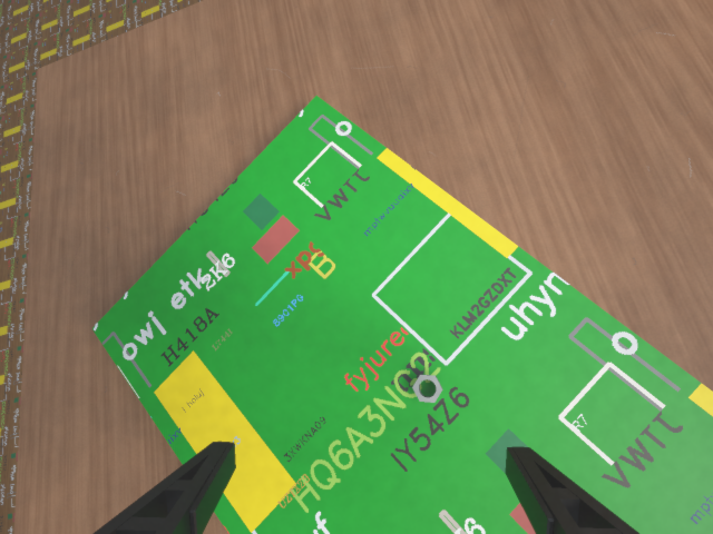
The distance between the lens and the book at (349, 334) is 162 mm.
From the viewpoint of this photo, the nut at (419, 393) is 146 mm away.
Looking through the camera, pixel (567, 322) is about 145 mm away.
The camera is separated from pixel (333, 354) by 162 mm.
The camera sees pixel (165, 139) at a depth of 226 mm.
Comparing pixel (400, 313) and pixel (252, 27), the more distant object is pixel (252, 27).
